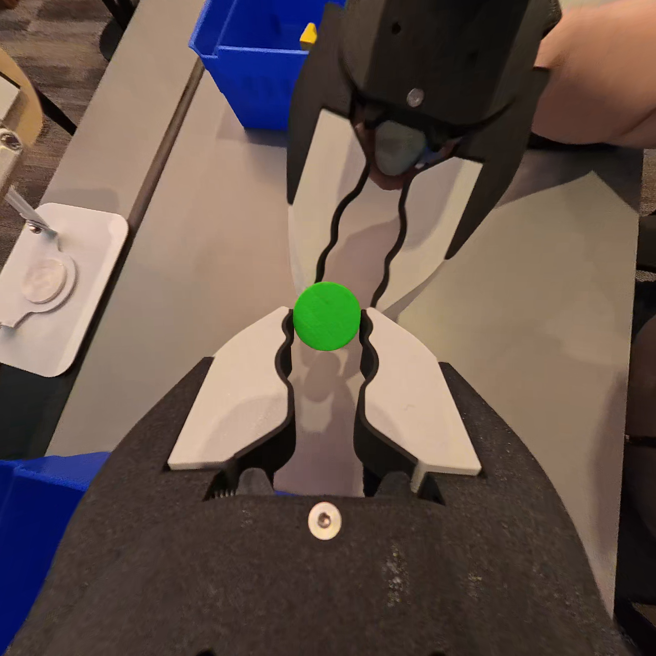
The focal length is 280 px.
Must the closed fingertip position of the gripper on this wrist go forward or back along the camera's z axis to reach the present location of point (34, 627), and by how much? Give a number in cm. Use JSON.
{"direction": "back", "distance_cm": 10.4}

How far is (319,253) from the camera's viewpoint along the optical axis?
0.138m

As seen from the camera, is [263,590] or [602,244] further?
[602,244]

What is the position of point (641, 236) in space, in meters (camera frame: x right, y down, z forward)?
(0.439, -0.128, 0.385)

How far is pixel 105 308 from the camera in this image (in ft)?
1.162

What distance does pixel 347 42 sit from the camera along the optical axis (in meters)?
0.105

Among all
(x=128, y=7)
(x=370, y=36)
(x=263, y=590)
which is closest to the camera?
(x=263, y=590)

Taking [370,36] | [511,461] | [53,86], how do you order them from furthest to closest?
[53,86] → [370,36] → [511,461]

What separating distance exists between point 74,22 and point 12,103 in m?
2.472

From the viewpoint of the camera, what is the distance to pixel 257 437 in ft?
0.222

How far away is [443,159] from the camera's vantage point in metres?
0.120

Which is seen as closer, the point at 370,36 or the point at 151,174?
the point at 370,36

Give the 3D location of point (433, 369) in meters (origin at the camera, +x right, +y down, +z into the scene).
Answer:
(0.035, 0.014, 0.091)

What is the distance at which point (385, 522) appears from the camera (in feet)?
0.161

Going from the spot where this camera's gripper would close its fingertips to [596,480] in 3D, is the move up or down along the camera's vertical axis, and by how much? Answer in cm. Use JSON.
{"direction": "down", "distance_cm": 14.4}

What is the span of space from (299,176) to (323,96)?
0.103ft

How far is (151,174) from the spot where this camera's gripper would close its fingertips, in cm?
40.8

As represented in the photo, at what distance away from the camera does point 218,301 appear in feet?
1.094

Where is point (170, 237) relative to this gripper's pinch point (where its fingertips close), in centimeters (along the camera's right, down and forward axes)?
(-20.7, -11.1, 21.8)

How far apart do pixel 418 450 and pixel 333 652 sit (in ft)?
0.126

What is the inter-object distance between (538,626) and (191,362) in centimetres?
33.9

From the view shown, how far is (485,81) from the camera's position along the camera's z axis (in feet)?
0.339

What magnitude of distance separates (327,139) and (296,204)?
0.097 feet

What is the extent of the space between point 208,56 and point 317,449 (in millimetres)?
431

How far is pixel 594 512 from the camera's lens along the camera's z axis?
24.2cm

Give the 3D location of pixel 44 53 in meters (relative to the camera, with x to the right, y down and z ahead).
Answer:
(-1.676, -1.620, 1.626)

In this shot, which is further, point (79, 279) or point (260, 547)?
point (79, 279)
